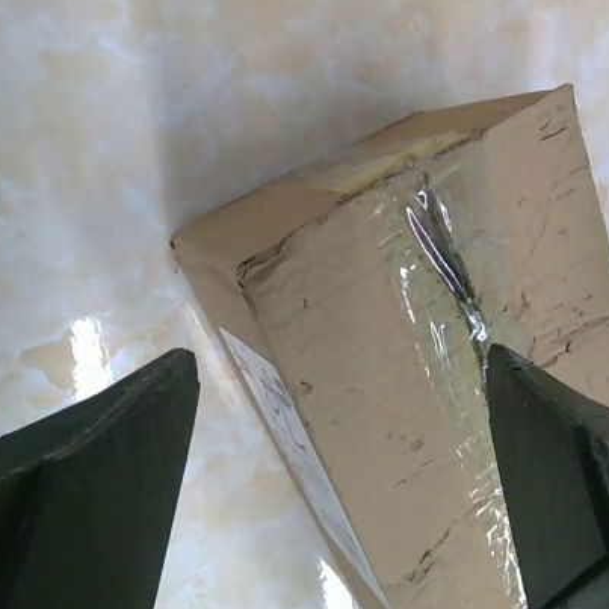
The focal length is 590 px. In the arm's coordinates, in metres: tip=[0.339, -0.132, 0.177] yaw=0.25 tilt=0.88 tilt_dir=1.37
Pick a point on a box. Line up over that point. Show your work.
Box: at (355, 284)
Going straight down, the gripper lands at: (264, 328)
Offset right in the picture ≈ 0.034 m
Offset up in the picture ≈ 0.013 m
Picture right, in the arm's axes = (cos(yaw), sin(yaw)) = (cos(0.25), sin(0.25)) = (0.969, 0.247)
Picture up, in the arm's axes = (-sin(yaw), cos(yaw)) = (-0.247, 0.969)
Move = offset right × picture right + offset up × picture up = 0.034 × (0.969, 0.247) + 0.013 × (-0.247, 0.969) = (0.030, 0.021) m
New position = tip + move = (0.339, -0.132) + (0.030, 0.021) = (0.369, -0.111) m
Distance to move = √(0.030² + 0.021²) = 0.037 m
Lined up already (within 0.02 m)? 0.037 ≥ 0.02, so no
